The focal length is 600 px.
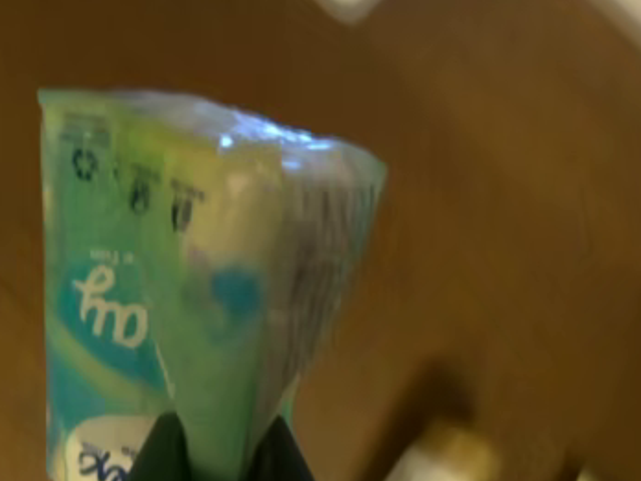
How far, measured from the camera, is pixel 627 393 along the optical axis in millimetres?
462

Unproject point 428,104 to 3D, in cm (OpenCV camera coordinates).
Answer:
(7.1, -9.3, 42.1)

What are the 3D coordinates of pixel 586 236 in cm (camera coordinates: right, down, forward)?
(18.3, -0.3, 45.6)

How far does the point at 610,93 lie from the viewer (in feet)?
1.52

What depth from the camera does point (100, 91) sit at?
352 millimetres

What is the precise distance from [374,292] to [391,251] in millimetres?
29

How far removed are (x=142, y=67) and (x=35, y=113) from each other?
72 mm

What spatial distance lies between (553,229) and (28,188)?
0.35 metres

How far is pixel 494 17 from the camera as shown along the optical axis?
0.44 meters

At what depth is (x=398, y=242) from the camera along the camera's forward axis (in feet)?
1.35

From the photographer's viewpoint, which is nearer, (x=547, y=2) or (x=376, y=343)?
(x=376, y=343)

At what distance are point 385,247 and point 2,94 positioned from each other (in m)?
0.26

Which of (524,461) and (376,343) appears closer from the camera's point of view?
(376,343)

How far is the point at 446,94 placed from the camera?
42.5cm

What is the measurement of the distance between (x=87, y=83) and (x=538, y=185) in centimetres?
31.3

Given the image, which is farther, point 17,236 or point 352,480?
point 352,480

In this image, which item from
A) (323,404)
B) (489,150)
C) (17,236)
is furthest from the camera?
(489,150)

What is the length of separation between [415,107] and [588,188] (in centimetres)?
14.0

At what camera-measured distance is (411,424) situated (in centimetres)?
41.0

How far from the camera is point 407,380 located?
410 mm

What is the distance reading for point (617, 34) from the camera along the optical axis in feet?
1.54

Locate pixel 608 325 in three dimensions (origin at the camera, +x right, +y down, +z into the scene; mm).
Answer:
(198, 59, 459)

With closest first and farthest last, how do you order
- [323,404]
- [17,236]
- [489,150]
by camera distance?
[17,236] → [323,404] → [489,150]
